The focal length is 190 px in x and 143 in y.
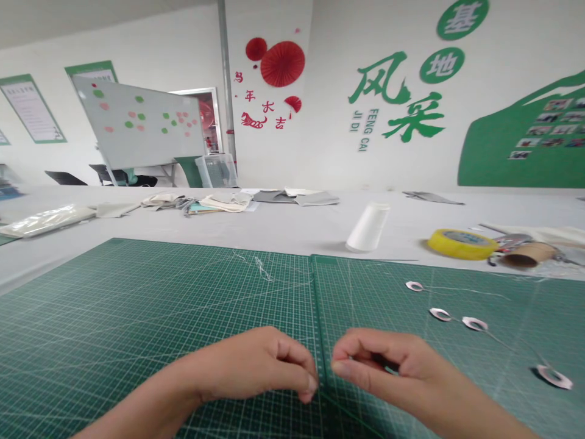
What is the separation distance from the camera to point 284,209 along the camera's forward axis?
2.684ft

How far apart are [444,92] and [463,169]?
53.41 inches

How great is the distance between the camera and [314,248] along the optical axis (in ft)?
1.793

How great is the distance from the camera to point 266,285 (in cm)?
38.4

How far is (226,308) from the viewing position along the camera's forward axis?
1.042 ft

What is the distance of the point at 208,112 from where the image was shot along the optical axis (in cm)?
263.9

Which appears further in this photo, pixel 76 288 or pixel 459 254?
pixel 459 254

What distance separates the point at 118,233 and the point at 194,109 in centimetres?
270.6

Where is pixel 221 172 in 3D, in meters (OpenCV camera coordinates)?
(-1.024, -0.901, 2.577)

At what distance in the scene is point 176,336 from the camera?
10.11 inches

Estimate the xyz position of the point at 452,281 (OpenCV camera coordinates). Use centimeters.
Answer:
(32.0, 16.9, 48.5)

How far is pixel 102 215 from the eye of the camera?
2.229 feet

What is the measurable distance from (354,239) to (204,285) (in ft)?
1.306

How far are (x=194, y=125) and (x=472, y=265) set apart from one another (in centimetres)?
309.2

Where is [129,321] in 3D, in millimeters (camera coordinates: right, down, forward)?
(-271, 229, 263)

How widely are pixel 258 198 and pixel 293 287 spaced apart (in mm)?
649

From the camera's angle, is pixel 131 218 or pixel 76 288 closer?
pixel 76 288

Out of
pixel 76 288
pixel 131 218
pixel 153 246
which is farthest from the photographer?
pixel 131 218

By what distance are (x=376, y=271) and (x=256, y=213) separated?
47.2 centimetres

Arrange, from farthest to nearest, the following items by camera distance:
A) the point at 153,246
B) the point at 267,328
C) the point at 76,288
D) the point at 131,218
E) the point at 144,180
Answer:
the point at 144,180 → the point at 131,218 → the point at 153,246 → the point at 76,288 → the point at 267,328

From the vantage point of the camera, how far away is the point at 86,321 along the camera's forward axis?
0.252 meters

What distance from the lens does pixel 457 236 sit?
0.652 meters

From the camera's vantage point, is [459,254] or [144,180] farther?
[144,180]
